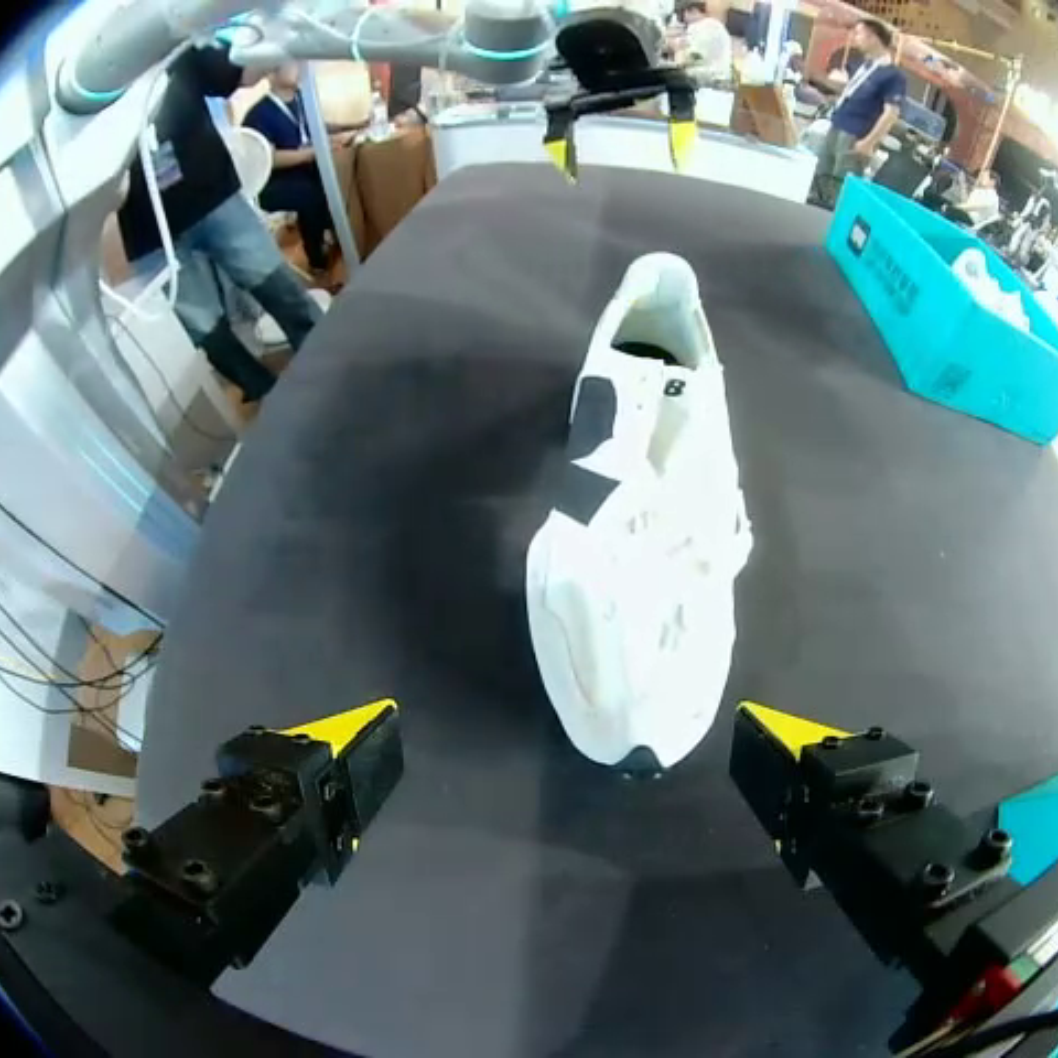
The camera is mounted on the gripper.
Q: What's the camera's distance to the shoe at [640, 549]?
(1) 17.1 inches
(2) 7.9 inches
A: (2)
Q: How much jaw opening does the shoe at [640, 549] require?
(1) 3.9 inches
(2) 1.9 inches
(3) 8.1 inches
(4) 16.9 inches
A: (1)
